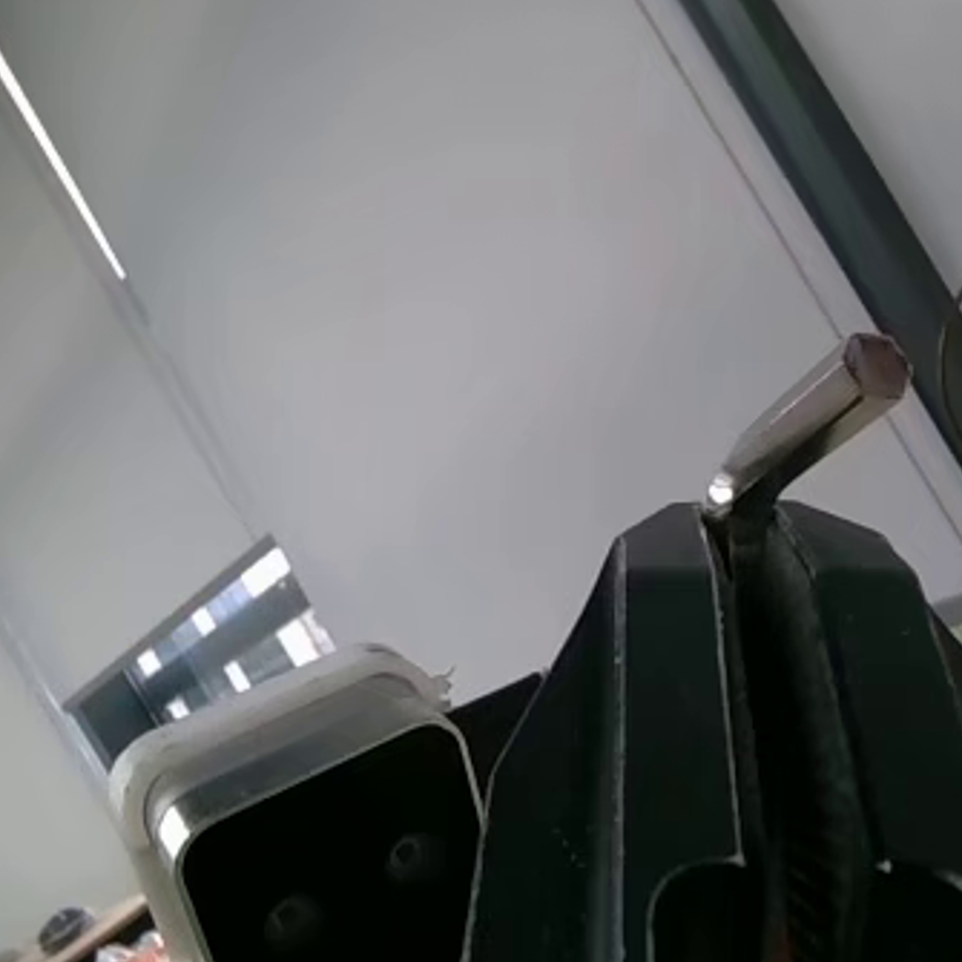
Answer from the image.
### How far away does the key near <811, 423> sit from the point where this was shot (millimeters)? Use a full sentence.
The camera is separated from the key near <811, 423> by 87 millimeters.

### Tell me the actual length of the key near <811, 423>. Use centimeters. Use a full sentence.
Taking its longest dimension, the key near <811, 423> measures about 1.9 centimeters.

